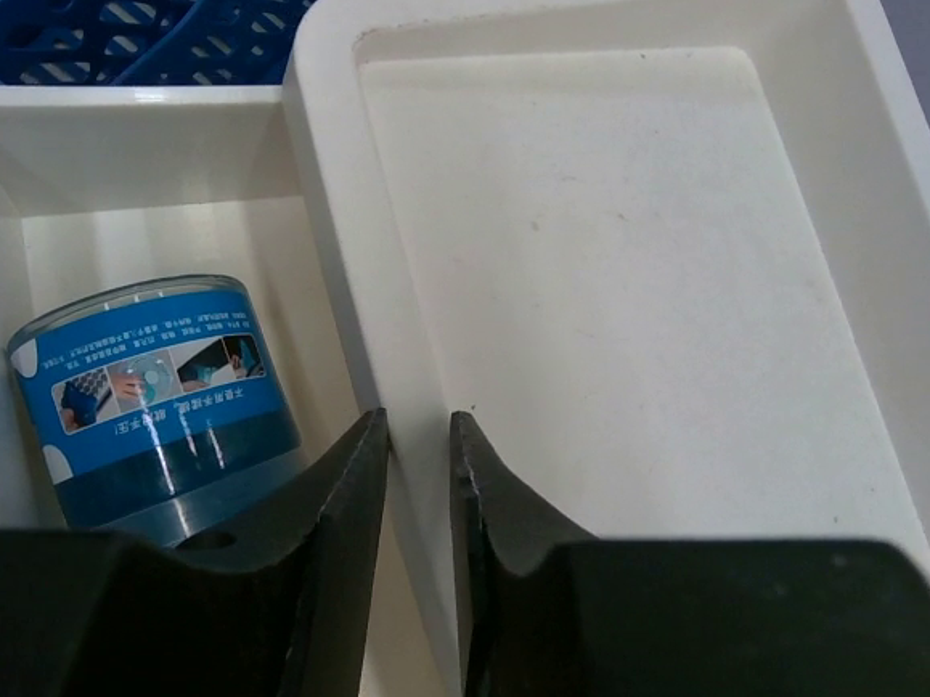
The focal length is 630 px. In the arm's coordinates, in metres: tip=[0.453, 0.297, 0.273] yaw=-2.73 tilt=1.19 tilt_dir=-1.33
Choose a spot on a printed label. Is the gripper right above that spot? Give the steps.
Printed label: at (119, 383)
Spot straight below the gripper: (417, 426)
Offset right in the picture ≈ -0.066 m
Offset up in the picture ≈ 0.010 m
Picture right, in the arm's axes = (cos(yaw), sin(yaw)) = (cos(-2.73), sin(-2.73)) = (-0.916, -0.400)
Picture up, in the arm's axes = (-sin(yaw), cos(yaw)) = (0.400, -0.916)
Move = offset right · picture right + offset up · picture up = -0.066 · (-0.916, -0.400) + 0.010 · (0.400, -0.916) = (0.064, 0.017) m
Goal = tip + move = (0.453, 0.297) + (0.064, 0.017) = (0.517, 0.314) m
Distance to move = √(0.064² + 0.017²) = 0.066 m
Lined up (within 0.02 m)? 0.066 ≥ 0.02, so no
